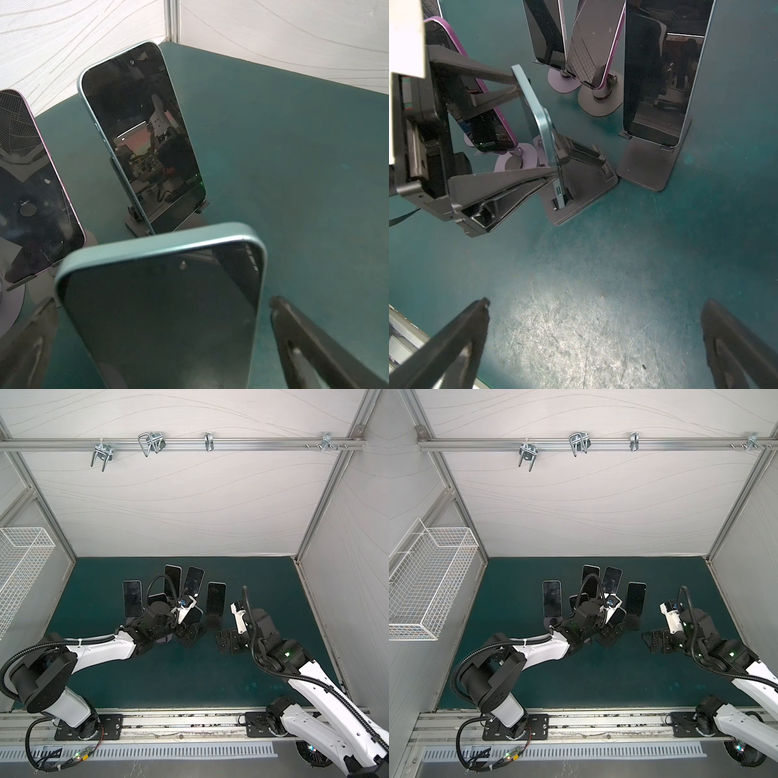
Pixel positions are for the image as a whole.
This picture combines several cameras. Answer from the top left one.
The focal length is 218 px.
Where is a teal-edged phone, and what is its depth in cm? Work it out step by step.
Position in the image: (159, 303)
Edge pixels: (62, 305), (260, 305)
Span in pixels = 260 - 62 = 198 px
Real span: about 7.1 cm
Depth = focal length * real span / span in pixels = 218 * 7.1 / 198 = 7.8 cm
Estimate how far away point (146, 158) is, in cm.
17.8
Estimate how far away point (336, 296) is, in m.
0.209
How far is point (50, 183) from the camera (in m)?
0.188
